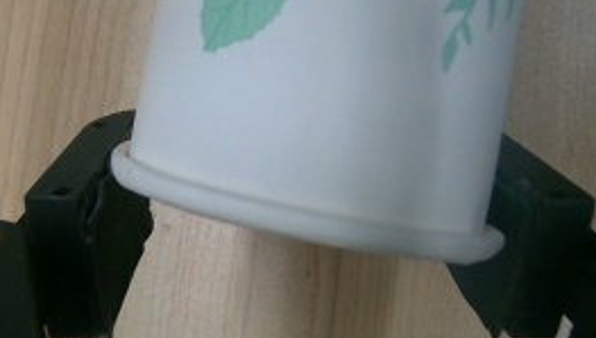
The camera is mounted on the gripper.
The depth of the point at x=30, y=53 exceeds that of the point at x=413, y=327 by 2.3 centimetres.
The depth of the point at x=82, y=112 exceeds that of the point at x=75, y=209 by 8.2 centimetres.
The depth of the point at x=585, y=157 exceeds that of the white paper cup near x=329, y=53 by 8.0 centimetres.
The depth of the point at x=46, y=266 is 7.1 centimetres.
The depth of the point at x=372, y=268 is 13.3 centimetres.
